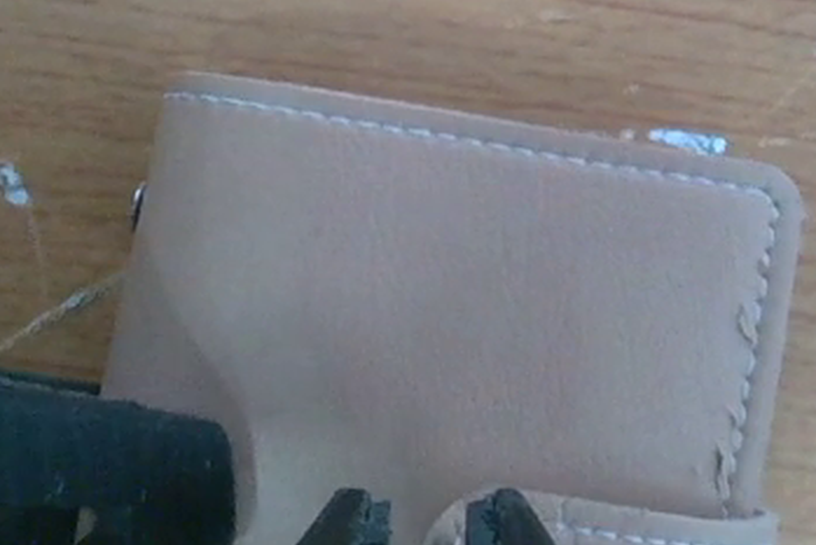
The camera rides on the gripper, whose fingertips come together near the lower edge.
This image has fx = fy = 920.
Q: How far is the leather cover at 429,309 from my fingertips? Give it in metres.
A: About 0.023 metres
